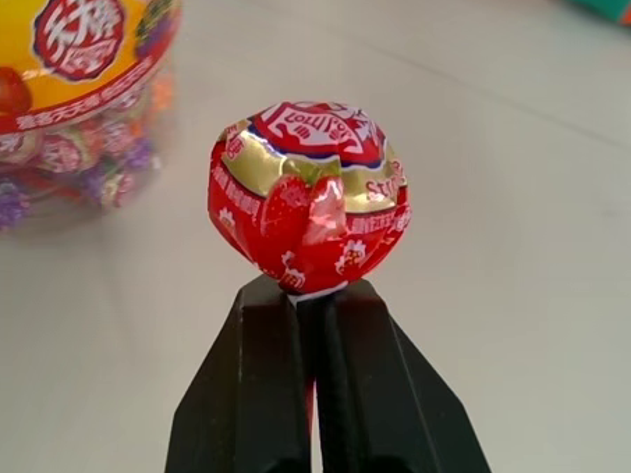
Q: What's the z-distance of the spot at pixel (442, 448) from the camera?
A: 2.5 inches
Q: Camera distance of the spot at pixel (397, 361)?
A: 2.8 inches
Q: How far off is the spot at pixel (433, 425) from whoever took this picture?
A: 2.5 inches
